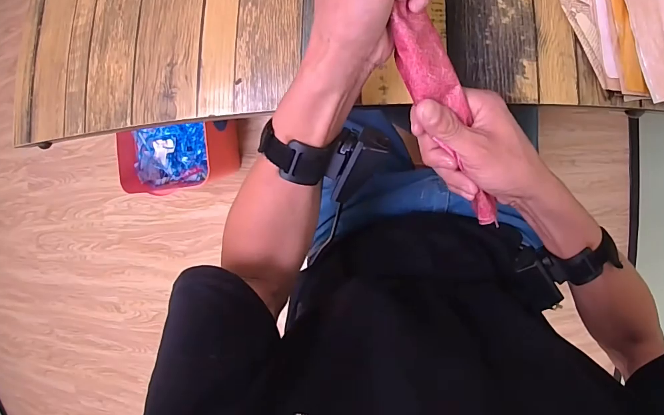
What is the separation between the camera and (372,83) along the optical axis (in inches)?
14.27

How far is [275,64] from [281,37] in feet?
0.089

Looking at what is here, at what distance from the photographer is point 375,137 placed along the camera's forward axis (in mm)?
316

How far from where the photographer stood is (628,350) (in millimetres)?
316

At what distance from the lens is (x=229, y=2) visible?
0.374 meters

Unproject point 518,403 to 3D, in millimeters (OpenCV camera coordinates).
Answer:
(111, 126, 219)

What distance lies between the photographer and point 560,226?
0.316 meters

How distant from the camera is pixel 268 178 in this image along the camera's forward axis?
0.320m

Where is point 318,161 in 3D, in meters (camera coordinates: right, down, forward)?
(-0.011, -0.034, 0.308)

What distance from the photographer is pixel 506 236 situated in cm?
49.4

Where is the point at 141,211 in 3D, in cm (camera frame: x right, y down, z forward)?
(-62.3, 1.5, 122.8)

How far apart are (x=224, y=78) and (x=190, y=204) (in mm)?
875

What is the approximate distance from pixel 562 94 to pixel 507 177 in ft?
0.399

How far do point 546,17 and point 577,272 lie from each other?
0.252m

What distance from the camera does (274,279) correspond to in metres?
0.368

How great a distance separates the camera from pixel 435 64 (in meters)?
0.270

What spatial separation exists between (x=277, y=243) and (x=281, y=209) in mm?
37
